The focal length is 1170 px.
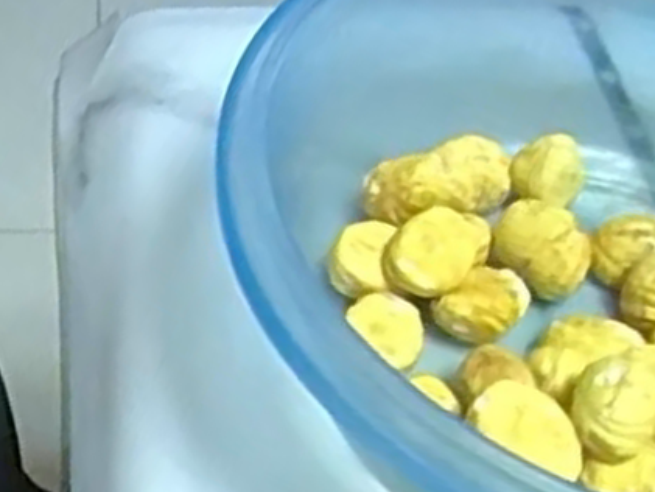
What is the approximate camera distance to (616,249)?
356mm

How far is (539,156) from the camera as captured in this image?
37.0 centimetres

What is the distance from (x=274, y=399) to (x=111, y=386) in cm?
5.5

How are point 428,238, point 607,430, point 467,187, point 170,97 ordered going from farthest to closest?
point 170,97 → point 467,187 → point 428,238 → point 607,430

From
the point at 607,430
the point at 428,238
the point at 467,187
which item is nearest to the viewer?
the point at 607,430

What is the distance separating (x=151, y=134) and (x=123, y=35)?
2.22 inches

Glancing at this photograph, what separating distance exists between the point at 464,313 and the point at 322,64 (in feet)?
0.473

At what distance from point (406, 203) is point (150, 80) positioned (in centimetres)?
11.5

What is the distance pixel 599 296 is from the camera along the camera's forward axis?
1.186ft

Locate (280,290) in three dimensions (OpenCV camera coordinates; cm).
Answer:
(-1.0, 1.0, 25.3)

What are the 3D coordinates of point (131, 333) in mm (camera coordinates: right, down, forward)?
(-58, 26, 341)

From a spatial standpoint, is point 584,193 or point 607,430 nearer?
point 607,430

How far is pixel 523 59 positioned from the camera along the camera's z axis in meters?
0.423

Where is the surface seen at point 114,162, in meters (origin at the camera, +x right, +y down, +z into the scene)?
(-0.072, -0.028, 0.393)

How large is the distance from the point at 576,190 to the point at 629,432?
10.6 cm

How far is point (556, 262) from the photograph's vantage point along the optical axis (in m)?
0.344

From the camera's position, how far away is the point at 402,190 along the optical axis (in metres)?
0.352

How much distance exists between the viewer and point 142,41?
16.85 inches

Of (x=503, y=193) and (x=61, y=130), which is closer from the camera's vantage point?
(x=503, y=193)

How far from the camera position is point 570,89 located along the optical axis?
41.9 cm

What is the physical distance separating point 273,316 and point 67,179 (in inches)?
6.77

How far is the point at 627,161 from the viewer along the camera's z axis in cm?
39.0

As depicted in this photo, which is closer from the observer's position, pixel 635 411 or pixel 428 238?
pixel 635 411
